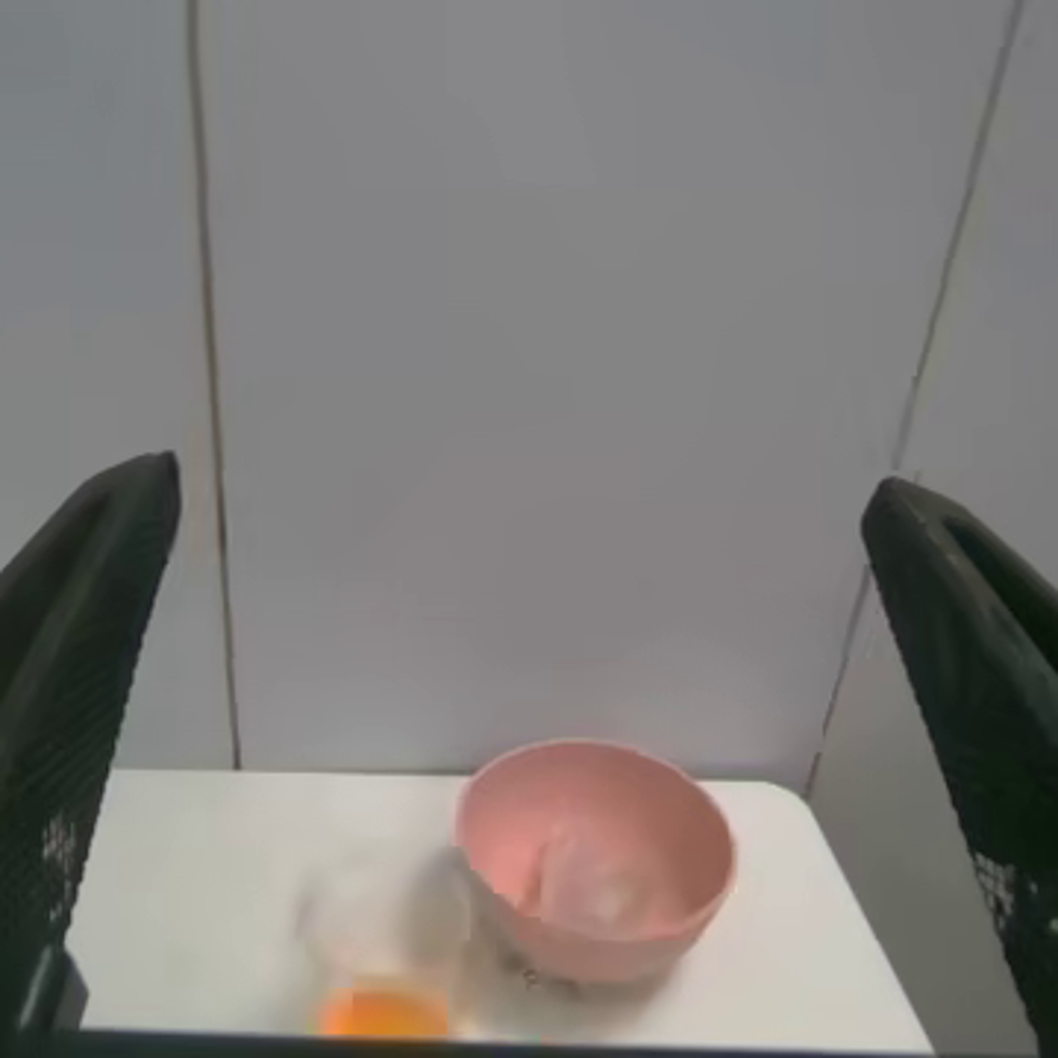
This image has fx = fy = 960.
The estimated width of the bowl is 14.5 centimeters.
